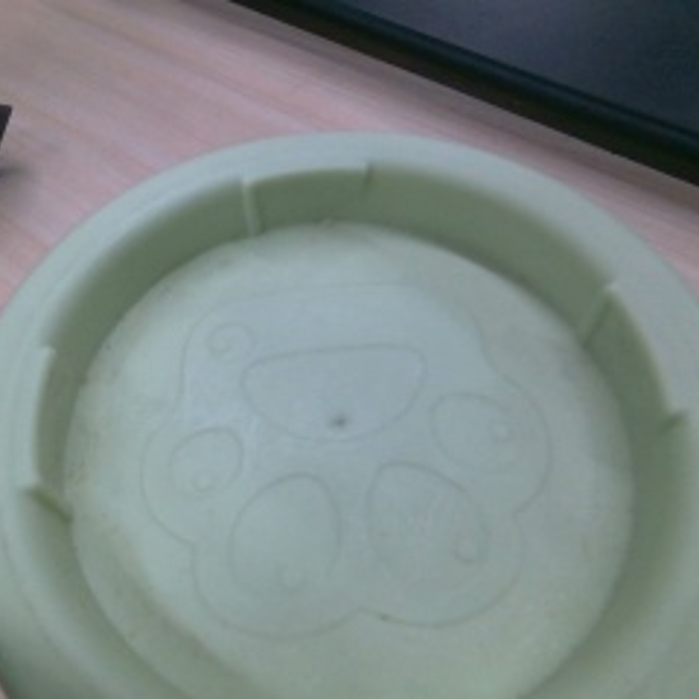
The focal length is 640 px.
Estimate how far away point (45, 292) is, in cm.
6.9
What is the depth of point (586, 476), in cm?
6.0
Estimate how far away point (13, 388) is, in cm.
6.3
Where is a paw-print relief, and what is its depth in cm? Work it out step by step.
Position in the image: (348, 458)
Opposite edges: (143, 472), (544, 445)
Apparent size = sqrt((544 - 143)^2 + (472 - 445)^2) = 402 px
True size: about 4.0 cm
Depth = focal length * true size / apparent size = 640 * 4.0 / 402 = 6.4 cm
